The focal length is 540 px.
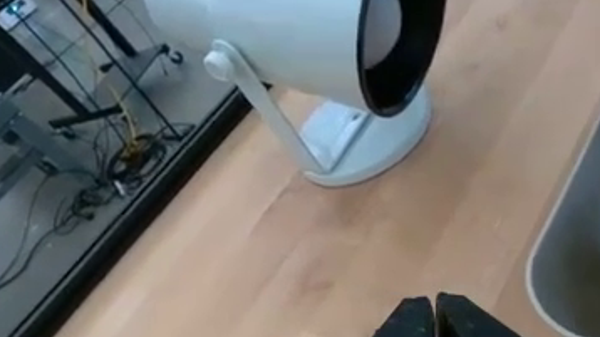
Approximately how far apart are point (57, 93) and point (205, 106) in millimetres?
882

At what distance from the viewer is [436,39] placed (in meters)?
0.339

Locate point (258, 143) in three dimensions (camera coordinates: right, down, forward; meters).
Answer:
(-0.032, -0.020, 0.463)

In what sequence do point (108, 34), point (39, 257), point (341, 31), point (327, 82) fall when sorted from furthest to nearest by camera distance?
point (108, 34)
point (39, 257)
point (327, 82)
point (341, 31)

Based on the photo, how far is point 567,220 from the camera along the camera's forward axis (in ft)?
0.547

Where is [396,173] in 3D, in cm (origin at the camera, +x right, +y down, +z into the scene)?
(6.2, 0.3, 34.5)

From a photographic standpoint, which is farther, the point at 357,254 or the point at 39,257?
the point at 39,257

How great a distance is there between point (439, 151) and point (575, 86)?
9.1cm

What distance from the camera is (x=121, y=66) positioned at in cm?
338.5

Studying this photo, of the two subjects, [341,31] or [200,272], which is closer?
[341,31]

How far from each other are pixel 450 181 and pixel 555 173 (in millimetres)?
61

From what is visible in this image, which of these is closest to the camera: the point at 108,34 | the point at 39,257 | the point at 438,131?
the point at 438,131

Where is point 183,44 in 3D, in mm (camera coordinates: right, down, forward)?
(-67, -72, 339)

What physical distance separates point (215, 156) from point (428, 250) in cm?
24.8

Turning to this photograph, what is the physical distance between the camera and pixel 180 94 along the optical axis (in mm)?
2976

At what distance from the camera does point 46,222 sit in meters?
2.682

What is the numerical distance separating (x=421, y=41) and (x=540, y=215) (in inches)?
5.33

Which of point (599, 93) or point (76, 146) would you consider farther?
point (76, 146)

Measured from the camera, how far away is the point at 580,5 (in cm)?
36.8

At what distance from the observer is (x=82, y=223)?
97.85 inches

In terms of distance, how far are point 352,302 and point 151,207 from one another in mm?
232

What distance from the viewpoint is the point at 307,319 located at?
11.73 inches

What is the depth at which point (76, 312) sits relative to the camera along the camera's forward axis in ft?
1.389
